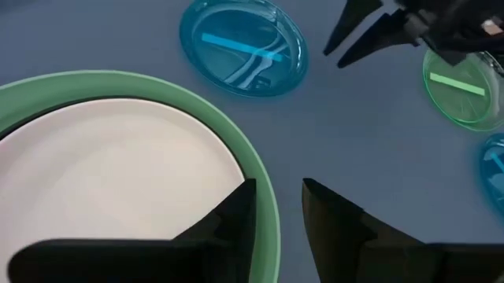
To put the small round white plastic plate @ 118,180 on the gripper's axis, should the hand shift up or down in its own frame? down
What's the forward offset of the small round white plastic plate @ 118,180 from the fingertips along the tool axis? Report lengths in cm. 9.5
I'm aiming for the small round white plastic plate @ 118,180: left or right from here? left
